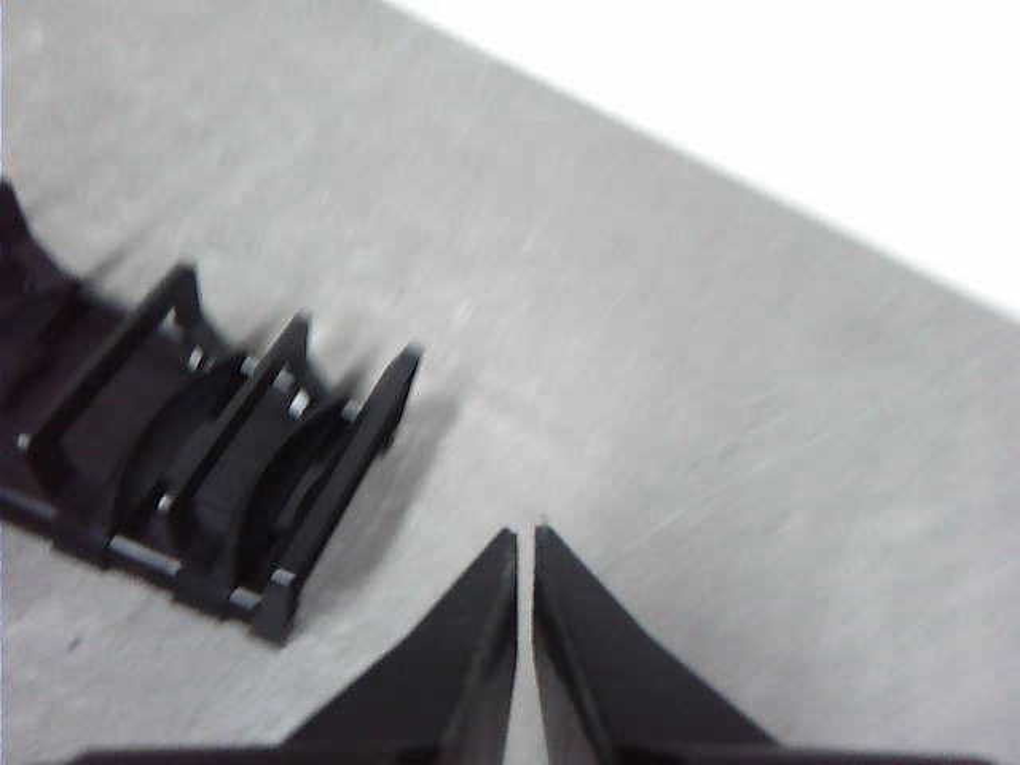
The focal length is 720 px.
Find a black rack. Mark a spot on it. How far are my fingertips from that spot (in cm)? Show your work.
Where the fingertips would meet: pixel (528, 552), depth ≈ 12.3 cm
Black rack: pixel (107, 466), depth ≈ 32.6 cm
Forward = object depth − fingertip depth = 32.6 − 12.3 = 20.3 cm
Right of the fingertips ≈ -18.9 cm
Down from the fingertips ≈ 0.9 cm
Total distance = √(forward² + right² + down²) = √(20.3² + (-18.9)² + 0.9²) = 27.8 cm
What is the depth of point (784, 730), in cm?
35.7
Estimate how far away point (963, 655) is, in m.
0.414
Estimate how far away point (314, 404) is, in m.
0.352
